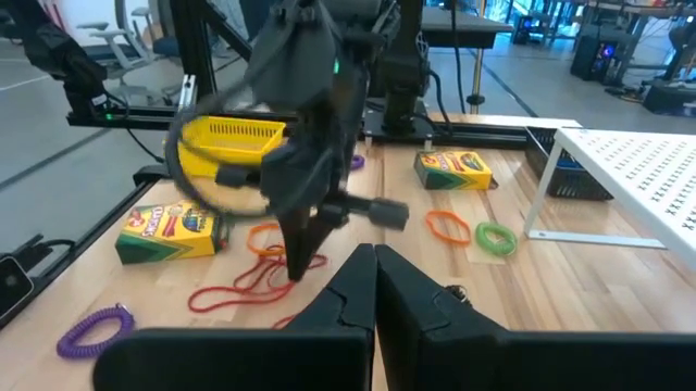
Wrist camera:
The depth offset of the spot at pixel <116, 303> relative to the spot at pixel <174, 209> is -0.081 m.
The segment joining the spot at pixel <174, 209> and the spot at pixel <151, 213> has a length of 0.025 m.
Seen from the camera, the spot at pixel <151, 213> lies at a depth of 0.406 m.
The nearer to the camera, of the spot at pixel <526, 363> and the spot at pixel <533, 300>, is the spot at pixel <526, 363>.
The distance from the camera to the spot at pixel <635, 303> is 0.346 m.
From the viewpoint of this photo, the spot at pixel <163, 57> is 3.299 m away.
